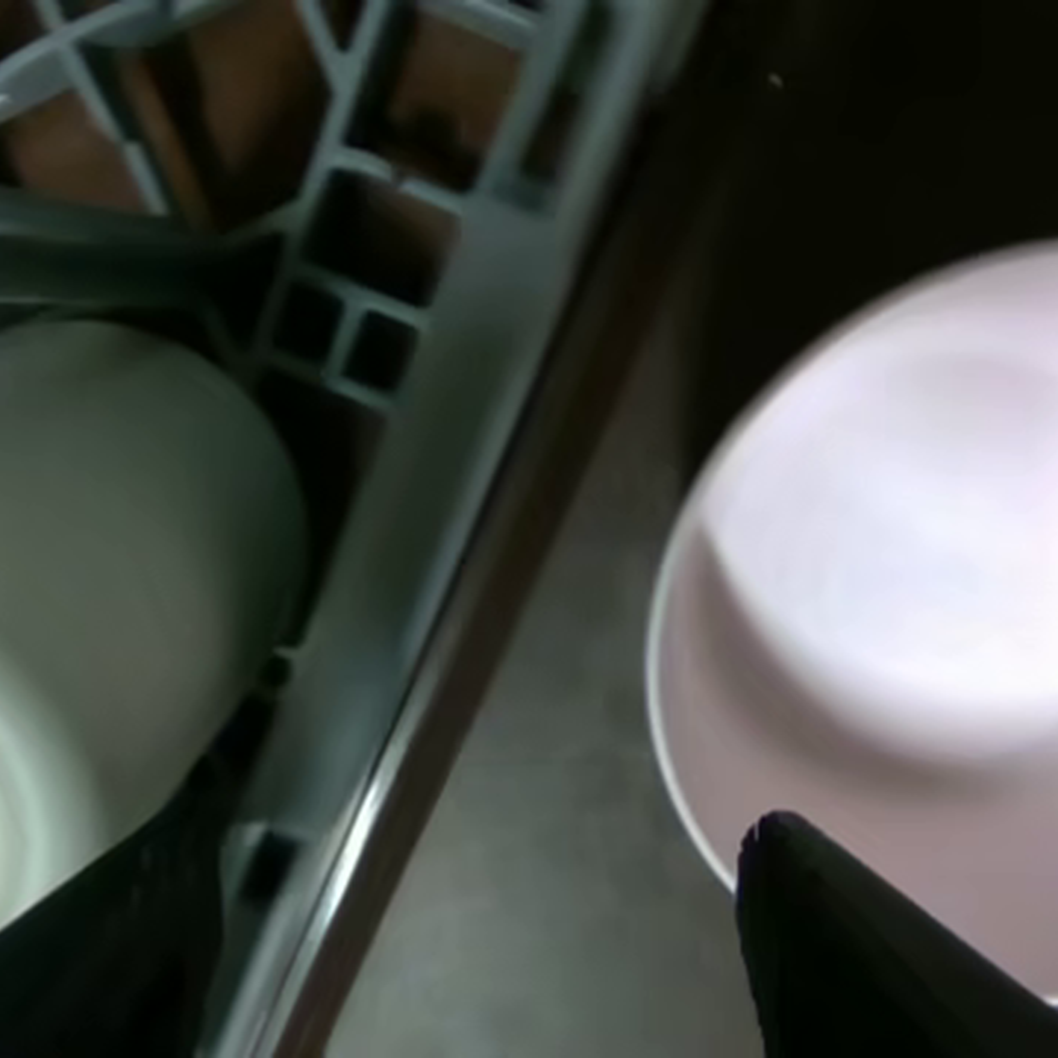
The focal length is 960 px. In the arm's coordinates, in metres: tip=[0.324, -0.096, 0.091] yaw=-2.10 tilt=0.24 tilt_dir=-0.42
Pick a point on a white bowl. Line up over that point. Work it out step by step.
White bowl: at (1027, 612)
Spot straight below the gripper: (475, 615)
Error right in the image ≈ 0.103 m
Error up in the image ≈ 0.001 m
Image right, in the arm's axes = (cos(yaw), sin(yaw)) = (cos(-2.10), sin(-2.10)) = (-0.505, -0.863)
Image up, in the arm's axes = (-sin(yaw), cos(yaw)) = (0.863, -0.505)
Move = error right · image right + error up · image up = 0.103 · (-0.505, -0.863) + 0.001 · (0.863, -0.505) = (-0.051, -0.089) m
Target = tip + move = (0.324, -0.096) + (-0.051, -0.089) = (0.273, -0.185) m
Distance to move = √((-0.051)² + (-0.089)²) = 0.103 m
Lined up to begin with (within 0.02 m)? 0.103 ≥ 0.02, so no
